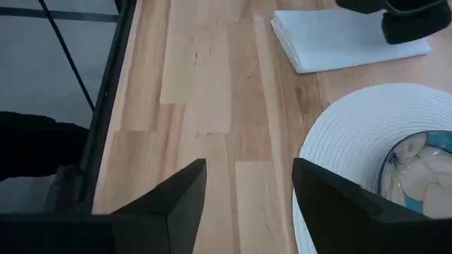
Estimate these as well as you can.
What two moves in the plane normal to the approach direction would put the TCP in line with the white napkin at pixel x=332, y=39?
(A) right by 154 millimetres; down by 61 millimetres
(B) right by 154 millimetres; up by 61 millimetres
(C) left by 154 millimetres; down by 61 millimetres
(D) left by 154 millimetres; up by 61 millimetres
B

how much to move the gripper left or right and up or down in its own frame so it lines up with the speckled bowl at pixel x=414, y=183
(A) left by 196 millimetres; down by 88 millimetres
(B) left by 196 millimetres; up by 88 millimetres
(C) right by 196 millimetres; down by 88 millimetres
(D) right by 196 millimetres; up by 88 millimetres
C

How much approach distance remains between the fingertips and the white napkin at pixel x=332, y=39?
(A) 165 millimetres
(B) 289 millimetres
B

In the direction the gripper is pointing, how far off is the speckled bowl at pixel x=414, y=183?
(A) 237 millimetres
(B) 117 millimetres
B

